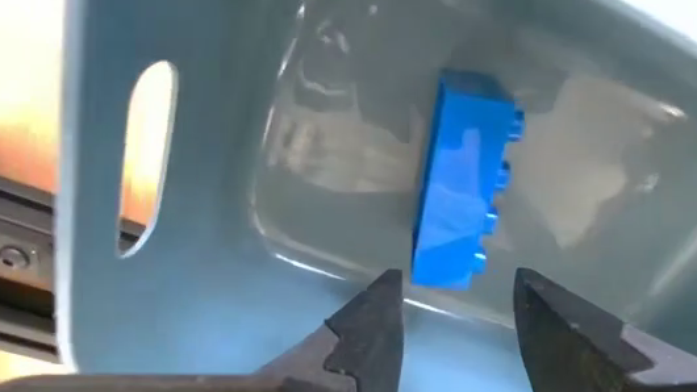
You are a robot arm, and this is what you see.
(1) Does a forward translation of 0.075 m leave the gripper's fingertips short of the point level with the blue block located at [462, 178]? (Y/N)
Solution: N.
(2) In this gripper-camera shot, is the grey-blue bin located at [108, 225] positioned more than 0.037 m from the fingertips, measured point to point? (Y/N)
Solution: Y.
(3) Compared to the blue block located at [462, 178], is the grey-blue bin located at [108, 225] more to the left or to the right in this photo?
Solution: Left.
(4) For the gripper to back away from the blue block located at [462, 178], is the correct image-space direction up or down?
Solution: Down.
